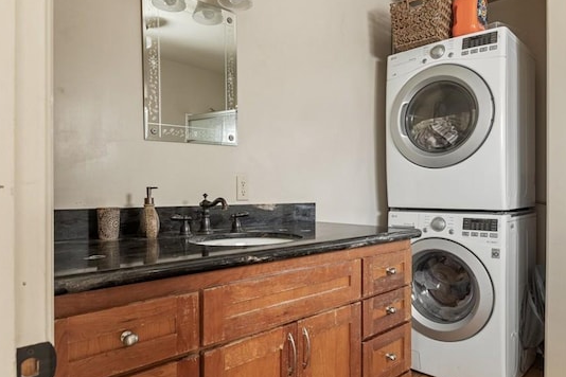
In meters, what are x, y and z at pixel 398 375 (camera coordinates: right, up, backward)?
(0.45, -0.73, -1.59)

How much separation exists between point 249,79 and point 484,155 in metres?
1.27

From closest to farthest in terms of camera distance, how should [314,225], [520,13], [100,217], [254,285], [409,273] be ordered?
[254,285] → [100,217] → [409,273] → [314,225] → [520,13]

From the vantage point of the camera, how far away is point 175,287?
2.96 ft

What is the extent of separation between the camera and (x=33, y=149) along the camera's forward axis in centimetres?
41

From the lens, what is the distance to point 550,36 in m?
1.97

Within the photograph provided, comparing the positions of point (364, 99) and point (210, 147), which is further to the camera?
point (364, 99)

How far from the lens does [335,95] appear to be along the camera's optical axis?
2388 mm

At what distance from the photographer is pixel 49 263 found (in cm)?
43

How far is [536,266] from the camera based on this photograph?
253 cm

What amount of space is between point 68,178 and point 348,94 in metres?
1.68

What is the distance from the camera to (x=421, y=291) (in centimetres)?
237

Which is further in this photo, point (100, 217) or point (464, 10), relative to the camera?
point (464, 10)

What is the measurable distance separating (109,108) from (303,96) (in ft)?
3.47

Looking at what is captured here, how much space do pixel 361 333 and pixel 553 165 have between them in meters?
1.33

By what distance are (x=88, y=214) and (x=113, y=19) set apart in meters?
0.72

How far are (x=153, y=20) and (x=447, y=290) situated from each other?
205cm

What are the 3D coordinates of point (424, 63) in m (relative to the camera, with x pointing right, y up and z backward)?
(0.82, 0.73, -2.33)

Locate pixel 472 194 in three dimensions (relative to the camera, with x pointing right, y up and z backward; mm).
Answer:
(1007, -31, -2154)

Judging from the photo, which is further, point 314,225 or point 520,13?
point 520,13

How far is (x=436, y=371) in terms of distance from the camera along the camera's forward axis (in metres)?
2.27

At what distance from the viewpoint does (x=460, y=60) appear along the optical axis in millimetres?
2179

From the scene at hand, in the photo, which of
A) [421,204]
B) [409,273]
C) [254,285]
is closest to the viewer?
[254,285]
